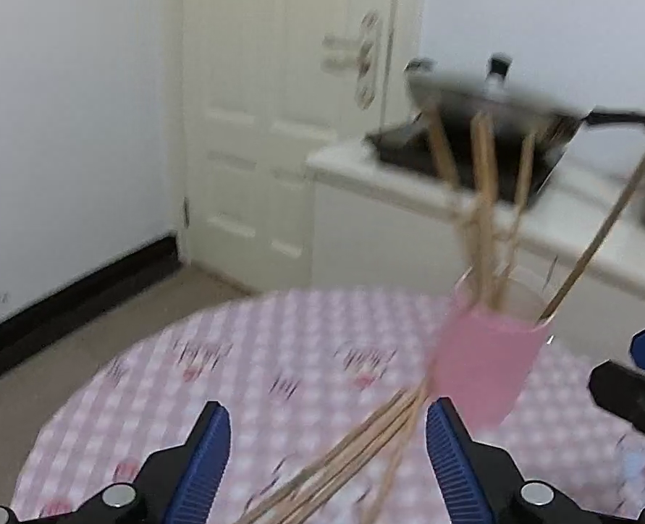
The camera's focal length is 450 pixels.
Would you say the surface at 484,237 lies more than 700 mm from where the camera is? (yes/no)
No.
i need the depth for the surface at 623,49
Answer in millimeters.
694
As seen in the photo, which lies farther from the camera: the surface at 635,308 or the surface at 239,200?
surface at 239,200
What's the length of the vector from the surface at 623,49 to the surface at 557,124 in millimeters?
378
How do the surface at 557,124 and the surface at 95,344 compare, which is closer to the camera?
surface at 557,124
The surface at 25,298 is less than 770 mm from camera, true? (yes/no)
No.
